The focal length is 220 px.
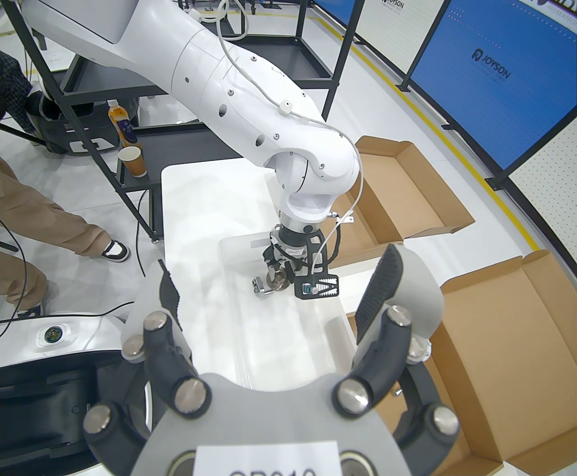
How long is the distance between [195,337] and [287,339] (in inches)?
6.72

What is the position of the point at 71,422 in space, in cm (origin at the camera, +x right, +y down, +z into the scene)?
(-55.6, 49.3, 51.9)

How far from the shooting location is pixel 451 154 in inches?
64.85

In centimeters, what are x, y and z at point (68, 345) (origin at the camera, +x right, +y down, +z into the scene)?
(-56.4, 29.0, 54.2)

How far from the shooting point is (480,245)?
4.136ft

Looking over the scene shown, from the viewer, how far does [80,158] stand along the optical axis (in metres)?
1.23

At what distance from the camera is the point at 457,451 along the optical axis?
1.158 feet

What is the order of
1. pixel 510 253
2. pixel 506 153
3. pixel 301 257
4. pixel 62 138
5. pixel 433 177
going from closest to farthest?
pixel 301 257 < pixel 433 177 < pixel 62 138 < pixel 510 253 < pixel 506 153

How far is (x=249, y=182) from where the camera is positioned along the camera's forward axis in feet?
1.92

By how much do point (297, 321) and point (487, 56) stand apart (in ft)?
7.52

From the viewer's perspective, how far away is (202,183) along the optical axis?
0.56 metres

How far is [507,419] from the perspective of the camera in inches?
12.62

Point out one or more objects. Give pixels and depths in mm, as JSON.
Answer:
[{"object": "black rack", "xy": [162, 147], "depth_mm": 838}, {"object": "bushing", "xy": [278, 282], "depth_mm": 438}]

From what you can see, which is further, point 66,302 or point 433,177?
point 66,302

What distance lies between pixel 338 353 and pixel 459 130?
2.20 meters

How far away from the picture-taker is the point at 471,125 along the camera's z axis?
1.62m

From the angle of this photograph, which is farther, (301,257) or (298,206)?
(301,257)

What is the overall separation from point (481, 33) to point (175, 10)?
2.32 meters
